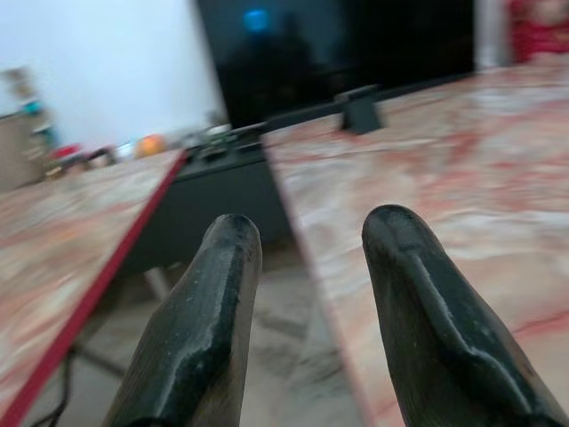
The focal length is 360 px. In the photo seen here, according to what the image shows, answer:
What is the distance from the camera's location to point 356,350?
0.23m

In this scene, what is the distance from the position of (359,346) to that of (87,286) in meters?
0.32

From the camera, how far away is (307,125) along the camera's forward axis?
2.723 feet

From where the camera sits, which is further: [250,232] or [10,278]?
[10,278]

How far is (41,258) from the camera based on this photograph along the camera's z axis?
48.5 centimetres

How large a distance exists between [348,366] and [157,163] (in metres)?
0.73

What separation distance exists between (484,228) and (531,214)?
45mm

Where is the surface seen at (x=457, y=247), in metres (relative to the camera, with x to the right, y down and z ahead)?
(0.142, 0.028, 0.306)

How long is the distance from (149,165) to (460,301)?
853 mm

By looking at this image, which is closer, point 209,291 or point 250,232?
point 209,291

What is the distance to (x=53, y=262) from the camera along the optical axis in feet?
1.52

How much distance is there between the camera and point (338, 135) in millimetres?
703

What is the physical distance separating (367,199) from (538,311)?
0.22 m

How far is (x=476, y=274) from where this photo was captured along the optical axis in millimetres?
272

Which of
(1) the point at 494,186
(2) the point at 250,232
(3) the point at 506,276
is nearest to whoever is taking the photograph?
(2) the point at 250,232

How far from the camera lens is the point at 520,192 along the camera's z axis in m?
0.36

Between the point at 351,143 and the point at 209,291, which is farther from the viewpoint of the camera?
the point at 351,143

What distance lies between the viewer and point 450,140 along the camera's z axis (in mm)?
541

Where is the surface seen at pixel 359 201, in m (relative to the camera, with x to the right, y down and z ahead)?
(0.082, -0.016, 0.423)

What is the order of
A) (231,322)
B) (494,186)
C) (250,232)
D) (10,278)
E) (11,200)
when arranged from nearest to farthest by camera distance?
(231,322) → (250,232) → (494,186) → (10,278) → (11,200)

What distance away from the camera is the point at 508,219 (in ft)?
1.07

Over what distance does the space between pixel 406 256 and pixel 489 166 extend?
0.42m

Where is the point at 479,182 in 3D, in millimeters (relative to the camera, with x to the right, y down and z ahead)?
(210, -36, 398)
